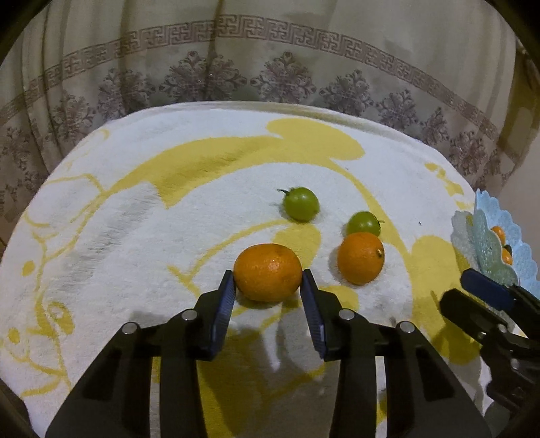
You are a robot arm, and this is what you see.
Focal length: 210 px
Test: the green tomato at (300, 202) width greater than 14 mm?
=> Yes
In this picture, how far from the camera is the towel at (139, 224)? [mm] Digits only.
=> 148
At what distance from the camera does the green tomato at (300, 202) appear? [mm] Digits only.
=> 168
